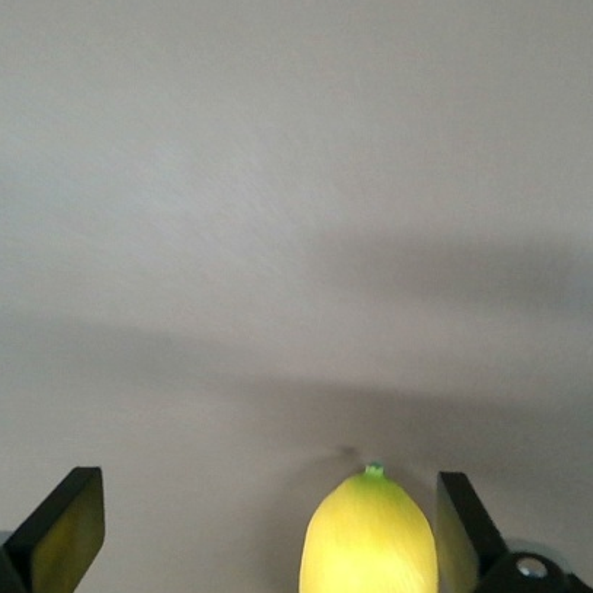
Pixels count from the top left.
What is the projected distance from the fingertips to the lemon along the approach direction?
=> 2.7 inches
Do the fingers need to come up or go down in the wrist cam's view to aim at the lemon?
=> Down
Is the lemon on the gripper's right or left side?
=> Right
